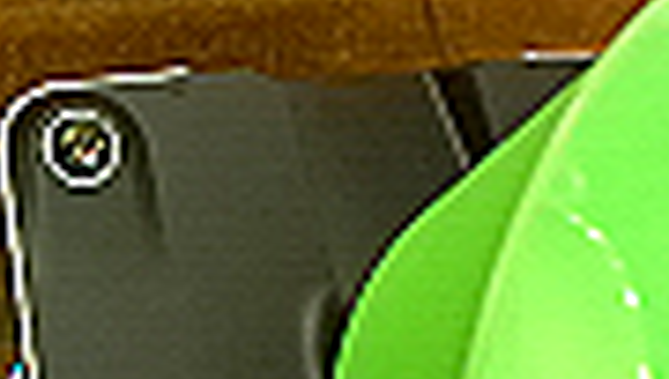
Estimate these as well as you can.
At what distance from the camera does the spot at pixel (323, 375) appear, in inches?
Approx. 19.1 in.
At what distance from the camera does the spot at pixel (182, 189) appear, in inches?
Approx. 18.2 in.
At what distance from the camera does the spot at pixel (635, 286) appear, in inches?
Approx. 7.7 in.
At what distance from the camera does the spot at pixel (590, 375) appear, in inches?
Approx. 7.3 in.
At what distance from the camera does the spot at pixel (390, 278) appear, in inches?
Approx. 6.0 in.
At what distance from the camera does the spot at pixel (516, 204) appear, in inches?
Approx. 4.7 in.
